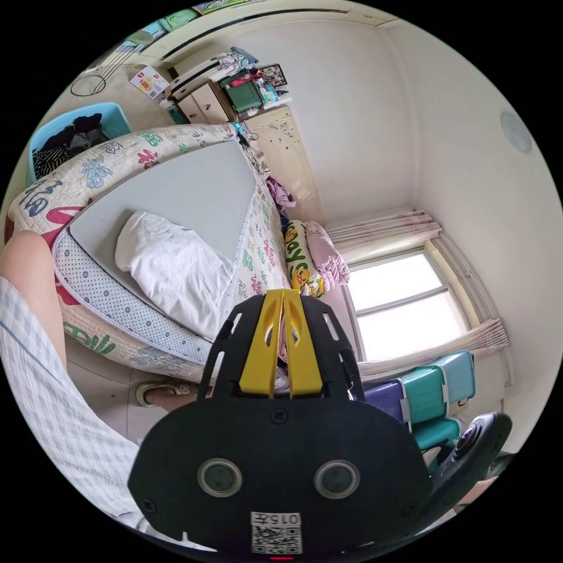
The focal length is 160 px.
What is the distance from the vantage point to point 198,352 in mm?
396

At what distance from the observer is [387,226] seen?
7.474ft

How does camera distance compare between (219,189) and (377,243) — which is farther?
(377,243)

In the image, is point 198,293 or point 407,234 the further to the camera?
point 407,234

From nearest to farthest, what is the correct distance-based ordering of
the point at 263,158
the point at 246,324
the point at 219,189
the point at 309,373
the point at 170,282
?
the point at 309,373 < the point at 246,324 < the point at 170,282 < the point at 219,189 < the point at 263,158

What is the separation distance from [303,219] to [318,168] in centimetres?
93.0

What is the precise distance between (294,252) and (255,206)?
688 millimetres

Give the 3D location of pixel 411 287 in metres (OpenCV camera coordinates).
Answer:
(1.900, 0.016, 2.020)

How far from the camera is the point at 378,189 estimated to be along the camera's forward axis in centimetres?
232.4

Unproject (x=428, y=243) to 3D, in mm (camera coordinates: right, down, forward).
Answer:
(2421, -725, 2047)

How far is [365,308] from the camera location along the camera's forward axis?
2.107 meters

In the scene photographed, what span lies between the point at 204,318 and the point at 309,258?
1.455 metres

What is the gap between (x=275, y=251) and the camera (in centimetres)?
153.2

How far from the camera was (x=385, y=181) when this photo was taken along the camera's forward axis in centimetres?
218.0

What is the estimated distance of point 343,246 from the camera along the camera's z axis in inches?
94.70

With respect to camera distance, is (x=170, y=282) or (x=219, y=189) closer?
(x=170, y=282)

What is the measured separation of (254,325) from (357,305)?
93.86 inches

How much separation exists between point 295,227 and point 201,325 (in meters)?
1.928

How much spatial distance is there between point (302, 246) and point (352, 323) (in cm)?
112.6

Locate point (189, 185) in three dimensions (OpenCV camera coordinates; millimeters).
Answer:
(-344, -367, 475)

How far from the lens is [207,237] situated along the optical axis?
536 millimetres

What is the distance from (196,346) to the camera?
0.391m

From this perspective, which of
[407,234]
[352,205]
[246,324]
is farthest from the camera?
[352,205]
